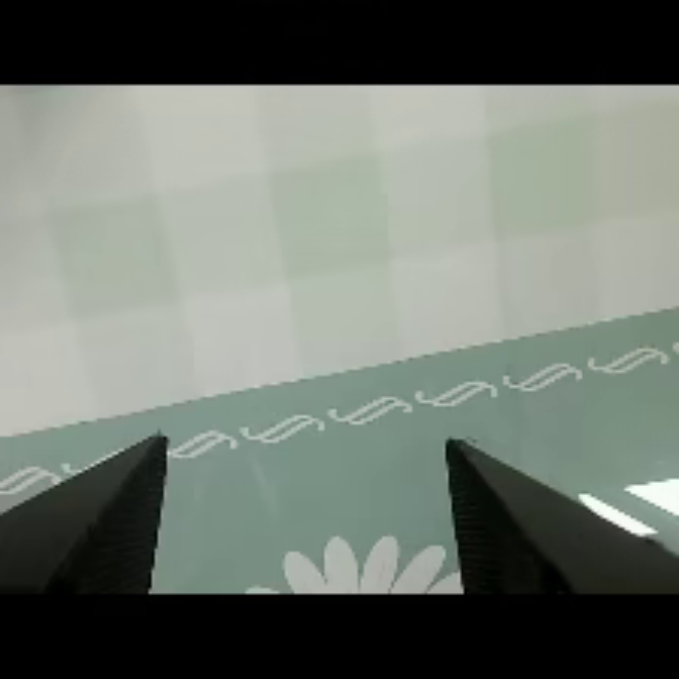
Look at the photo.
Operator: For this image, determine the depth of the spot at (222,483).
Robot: 28.7 cm or so.
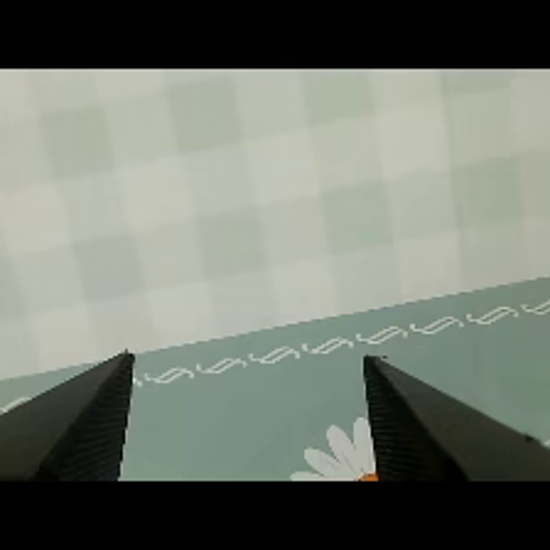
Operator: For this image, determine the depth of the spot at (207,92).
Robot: 34.1 cm or so.
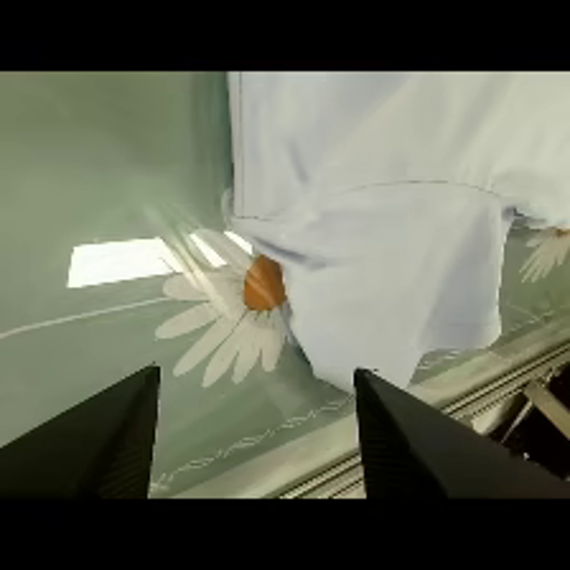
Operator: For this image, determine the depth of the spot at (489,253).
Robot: 40.2 cm or so.
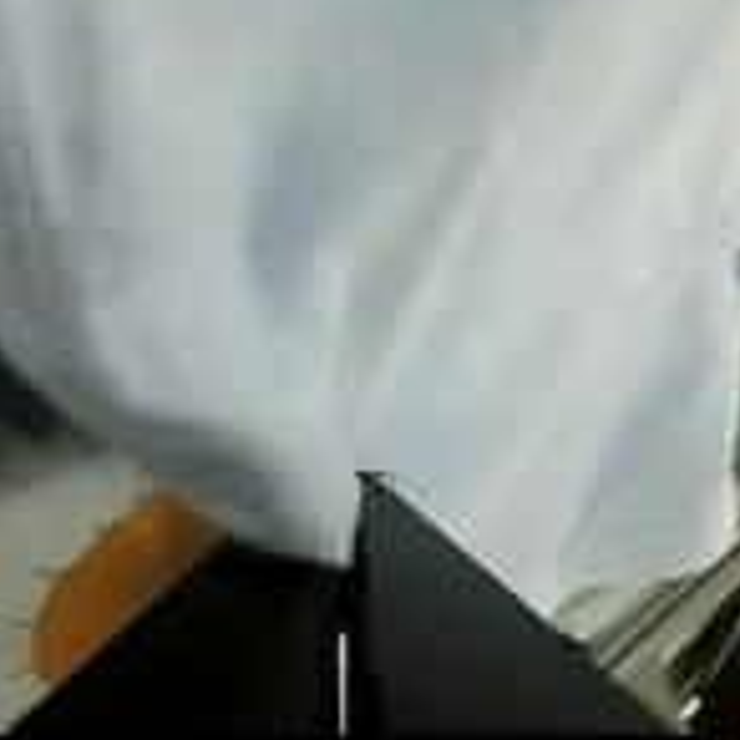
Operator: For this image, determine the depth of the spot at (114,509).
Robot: 16.7 cm or so.
